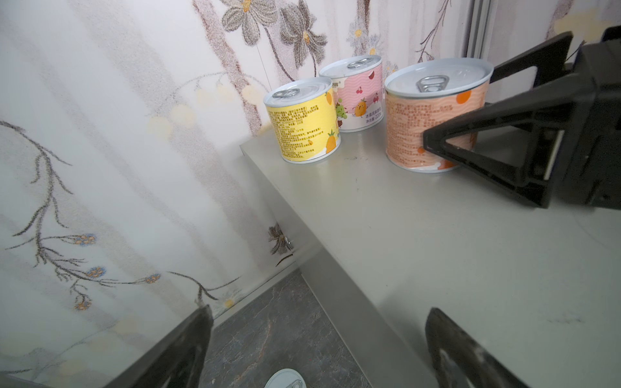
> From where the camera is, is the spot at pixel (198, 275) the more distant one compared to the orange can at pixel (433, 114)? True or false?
true
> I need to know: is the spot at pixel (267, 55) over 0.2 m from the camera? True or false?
true
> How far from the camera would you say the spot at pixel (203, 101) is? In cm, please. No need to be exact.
36 cm
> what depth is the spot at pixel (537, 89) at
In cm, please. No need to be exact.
11 cm
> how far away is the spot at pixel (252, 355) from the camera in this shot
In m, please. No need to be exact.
0.44 m
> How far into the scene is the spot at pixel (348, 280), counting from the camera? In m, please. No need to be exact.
0.14 m
